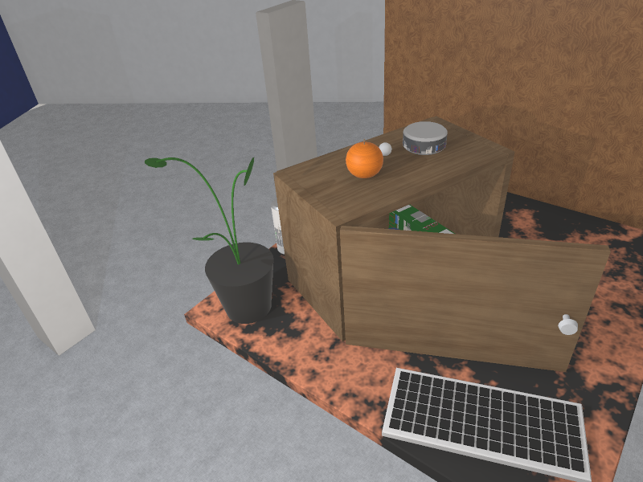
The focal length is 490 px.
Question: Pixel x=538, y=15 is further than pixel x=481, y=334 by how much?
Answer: 22.0 cm.

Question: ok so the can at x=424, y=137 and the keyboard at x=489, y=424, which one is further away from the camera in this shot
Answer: The can.

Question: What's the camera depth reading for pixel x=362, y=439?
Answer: 179.2 cm.

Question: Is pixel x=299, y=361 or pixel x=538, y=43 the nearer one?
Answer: Pixel x=299, y=361.

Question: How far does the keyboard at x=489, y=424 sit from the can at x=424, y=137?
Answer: 51.5 cm.

